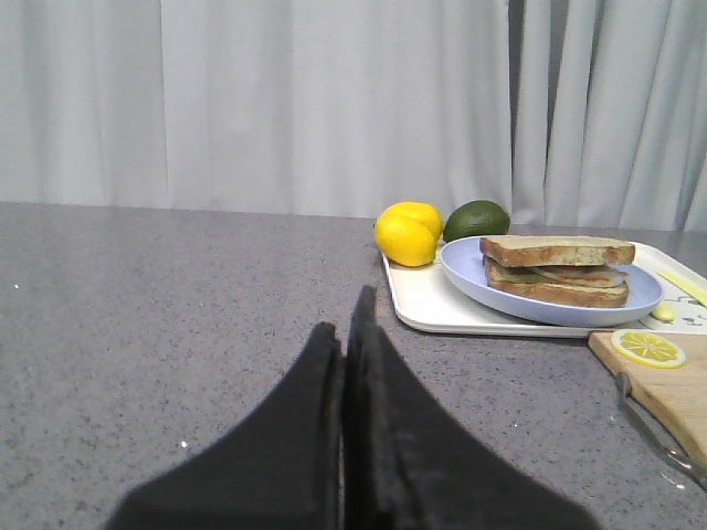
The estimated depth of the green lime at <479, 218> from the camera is 68 centimetres.
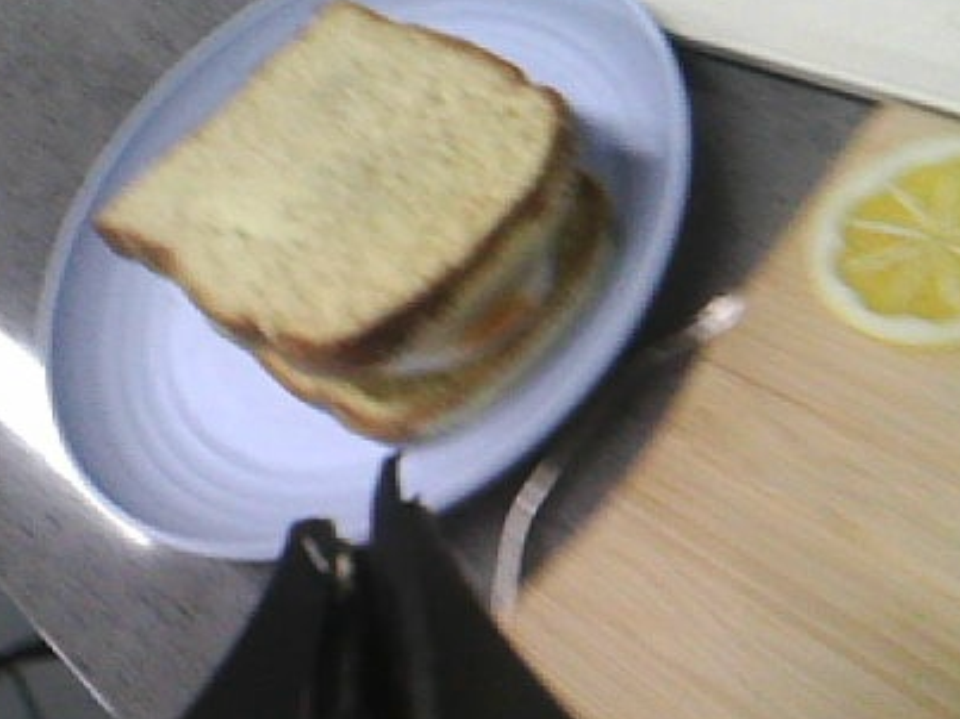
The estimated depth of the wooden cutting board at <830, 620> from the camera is 26 centimetres.
